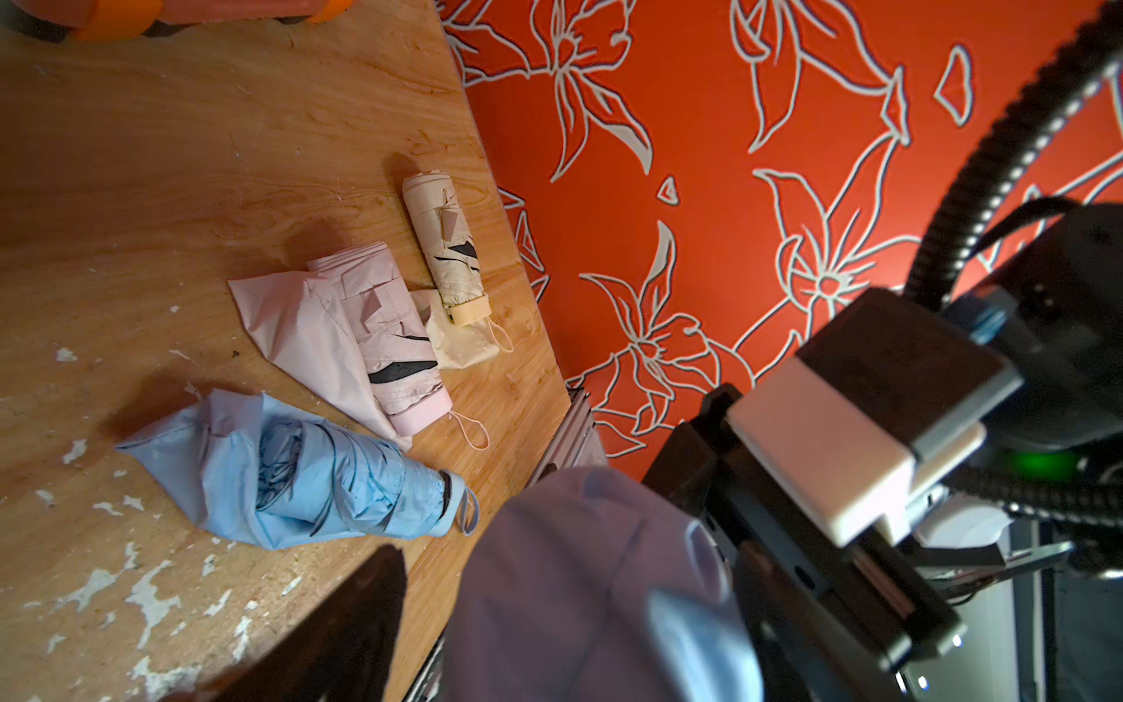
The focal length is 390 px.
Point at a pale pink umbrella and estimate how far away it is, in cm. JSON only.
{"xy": [395, 353], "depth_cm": 33.4}
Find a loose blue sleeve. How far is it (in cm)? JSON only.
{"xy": [183, 449], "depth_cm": 20.5}
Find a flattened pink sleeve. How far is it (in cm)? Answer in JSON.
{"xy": [292, 321], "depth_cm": 26.6}
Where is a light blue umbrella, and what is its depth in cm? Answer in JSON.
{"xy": [327, 481], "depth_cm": 25.0}
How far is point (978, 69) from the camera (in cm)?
49.0
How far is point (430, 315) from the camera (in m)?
0.380
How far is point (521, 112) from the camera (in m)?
0.675
